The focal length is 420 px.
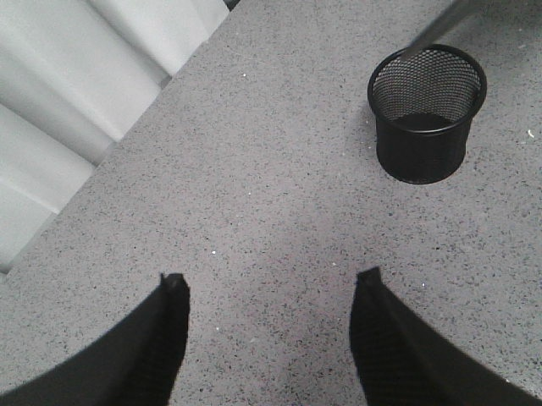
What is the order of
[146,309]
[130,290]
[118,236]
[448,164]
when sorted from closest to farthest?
[146,309]
[448,164]
[130,290]
[118,236]

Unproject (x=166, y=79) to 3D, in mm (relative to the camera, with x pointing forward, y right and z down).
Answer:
(546, -137, -139)

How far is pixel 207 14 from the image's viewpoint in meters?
0.539

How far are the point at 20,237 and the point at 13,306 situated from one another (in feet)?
0.245

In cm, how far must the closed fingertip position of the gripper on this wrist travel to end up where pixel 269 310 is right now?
27.5

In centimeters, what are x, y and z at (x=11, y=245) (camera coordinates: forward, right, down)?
(46.9, -28.9, 6.6)

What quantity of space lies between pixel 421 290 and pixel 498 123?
0.181m

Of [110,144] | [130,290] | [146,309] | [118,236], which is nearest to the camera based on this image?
[146,309]

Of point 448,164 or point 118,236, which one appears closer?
point 448,164

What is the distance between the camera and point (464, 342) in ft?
1.084

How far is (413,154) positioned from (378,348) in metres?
0.287

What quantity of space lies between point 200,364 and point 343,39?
0.388 meters

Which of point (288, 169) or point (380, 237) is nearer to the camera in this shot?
point (380, 237)

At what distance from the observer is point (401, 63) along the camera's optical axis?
357mm

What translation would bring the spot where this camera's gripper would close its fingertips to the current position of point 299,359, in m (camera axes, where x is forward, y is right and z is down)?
(0.239, 0.024, 0.113)

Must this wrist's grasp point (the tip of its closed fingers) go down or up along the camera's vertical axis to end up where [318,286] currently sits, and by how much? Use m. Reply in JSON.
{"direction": "down", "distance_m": 0.058}

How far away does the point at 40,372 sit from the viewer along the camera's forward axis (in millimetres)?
408

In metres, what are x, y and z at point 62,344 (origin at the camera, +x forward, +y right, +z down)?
(0.415, -0.206, 0.156)

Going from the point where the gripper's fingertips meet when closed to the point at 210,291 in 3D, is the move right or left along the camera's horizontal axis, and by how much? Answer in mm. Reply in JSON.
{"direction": "left", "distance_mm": 58}

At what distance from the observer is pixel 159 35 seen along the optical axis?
0.498m

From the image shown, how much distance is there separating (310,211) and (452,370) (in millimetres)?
342

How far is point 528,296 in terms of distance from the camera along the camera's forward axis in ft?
1.095

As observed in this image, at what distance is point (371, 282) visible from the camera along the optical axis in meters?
0.107

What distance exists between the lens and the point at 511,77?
423 mm

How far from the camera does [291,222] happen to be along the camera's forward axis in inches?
16.26

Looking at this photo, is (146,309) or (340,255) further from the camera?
(340,255)

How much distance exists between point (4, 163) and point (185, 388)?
26.8cm
